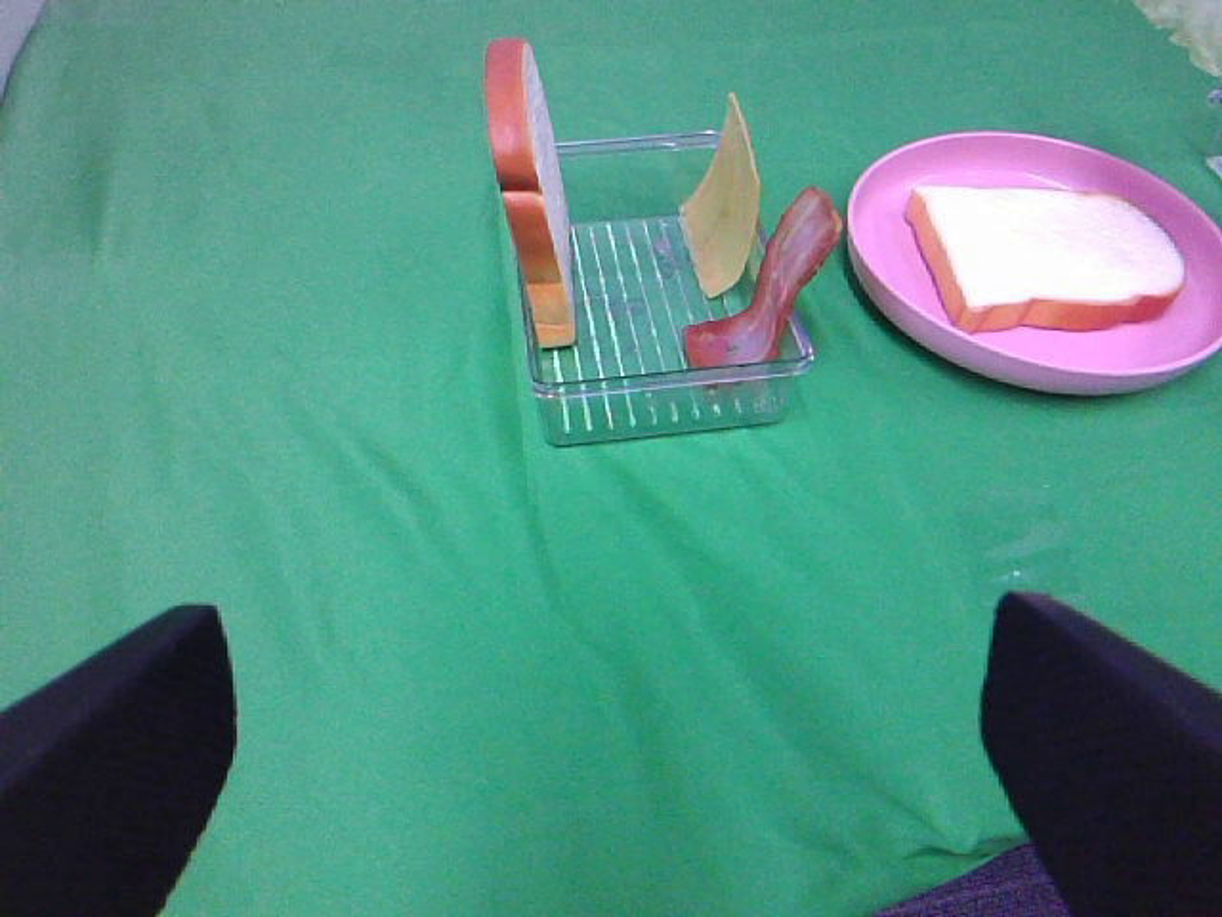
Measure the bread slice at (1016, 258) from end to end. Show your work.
Physical span ≈ 13.6 cm
Endpoints: (925, 258), (1180, 258)
Span in pixels = 1180 - 925 = 255 px
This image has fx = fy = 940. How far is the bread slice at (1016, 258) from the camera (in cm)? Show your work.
Distance from the camera = focal length · physical span / span in pixels = 940 · 13.6 / 255 = 50.1 cm
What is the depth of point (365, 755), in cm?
36.5
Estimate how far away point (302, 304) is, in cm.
52.7
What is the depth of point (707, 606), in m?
0.408
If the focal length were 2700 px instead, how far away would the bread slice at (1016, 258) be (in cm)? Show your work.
Distance from the camera = focal length · physical span / span in pixels = 2700 · 13.6 / 255 = 144.0 cm
